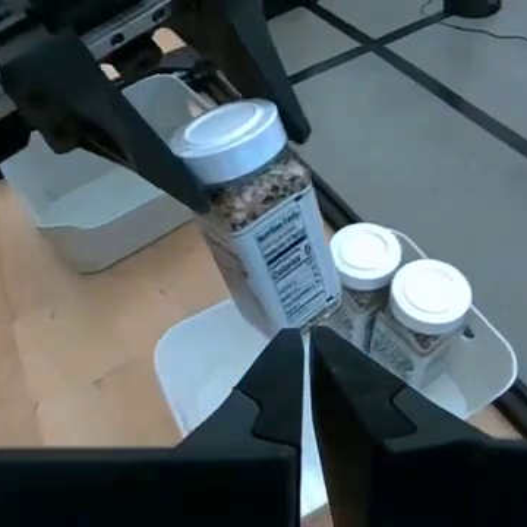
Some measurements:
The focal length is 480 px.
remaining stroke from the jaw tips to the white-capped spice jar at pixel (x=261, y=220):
0.08m
